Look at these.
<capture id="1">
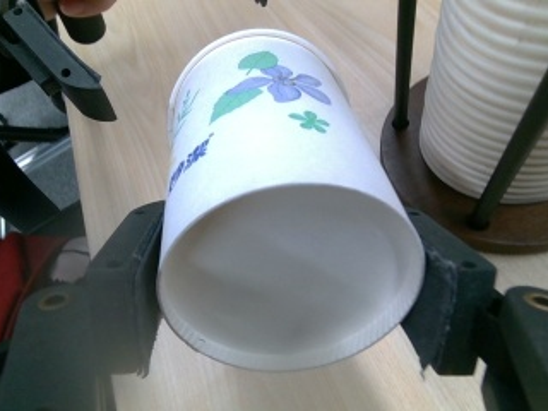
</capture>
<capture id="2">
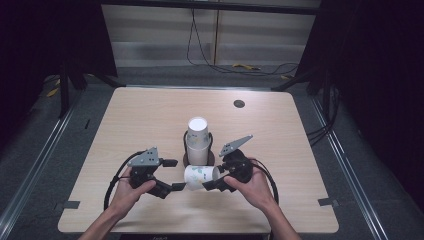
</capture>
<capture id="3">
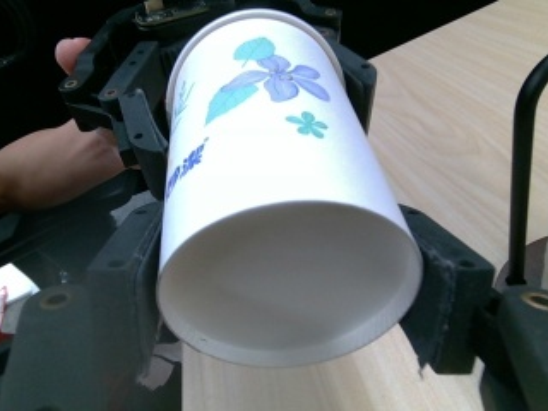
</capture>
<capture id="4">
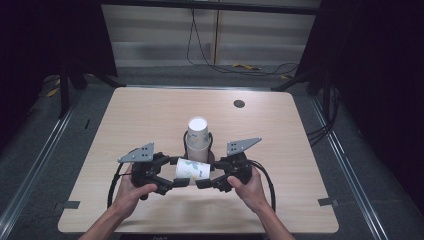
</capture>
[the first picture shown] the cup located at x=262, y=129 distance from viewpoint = 6.5cm.
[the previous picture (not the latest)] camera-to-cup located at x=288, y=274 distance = 6.5cm.
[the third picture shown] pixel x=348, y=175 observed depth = 6.1cm.
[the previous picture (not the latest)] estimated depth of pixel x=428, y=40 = 46.5cm.
